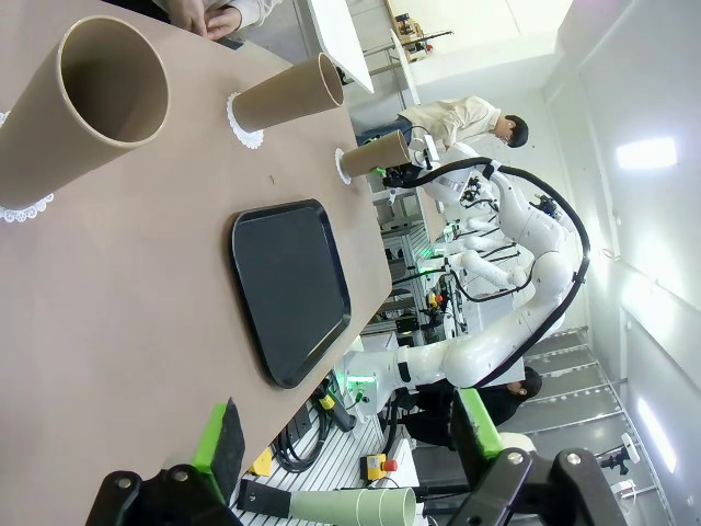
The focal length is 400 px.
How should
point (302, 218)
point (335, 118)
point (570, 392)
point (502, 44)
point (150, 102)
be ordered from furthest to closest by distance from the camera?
point (570, 392) > point (502, 44) > point (335, 118) > point (302, 218) > point (150, 102)

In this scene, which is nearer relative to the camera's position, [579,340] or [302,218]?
[302,218]

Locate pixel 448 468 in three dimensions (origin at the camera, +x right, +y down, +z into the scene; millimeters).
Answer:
(908, 1828, 3202)

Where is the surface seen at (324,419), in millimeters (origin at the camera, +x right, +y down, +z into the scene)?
(-57, 376, 929)

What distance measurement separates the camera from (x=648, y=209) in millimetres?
2842

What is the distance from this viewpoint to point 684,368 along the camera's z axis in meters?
2.43

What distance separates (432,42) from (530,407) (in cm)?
428.6

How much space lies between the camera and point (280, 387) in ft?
1.81

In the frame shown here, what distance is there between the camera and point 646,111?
2483 millimetres

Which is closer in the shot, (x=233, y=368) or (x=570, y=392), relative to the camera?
(x=233, y=368)

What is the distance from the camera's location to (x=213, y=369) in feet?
1.42

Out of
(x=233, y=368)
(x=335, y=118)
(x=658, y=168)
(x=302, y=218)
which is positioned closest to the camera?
(x=233, y=368)

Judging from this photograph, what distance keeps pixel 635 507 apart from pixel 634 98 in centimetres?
365.4

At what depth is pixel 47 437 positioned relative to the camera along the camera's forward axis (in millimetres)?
224

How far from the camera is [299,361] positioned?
0.61 meters

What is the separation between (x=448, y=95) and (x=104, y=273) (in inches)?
178.12

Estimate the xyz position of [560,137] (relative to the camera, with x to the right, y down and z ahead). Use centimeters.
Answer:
(276.2, -167.3, 448.7)

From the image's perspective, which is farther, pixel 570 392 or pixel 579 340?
pixel 579 340

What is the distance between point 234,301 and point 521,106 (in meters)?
5.12

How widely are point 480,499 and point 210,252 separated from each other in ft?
1.47

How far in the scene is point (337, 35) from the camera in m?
1.30

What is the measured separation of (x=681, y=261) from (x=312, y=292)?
327.1 cm

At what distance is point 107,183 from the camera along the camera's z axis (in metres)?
0.33
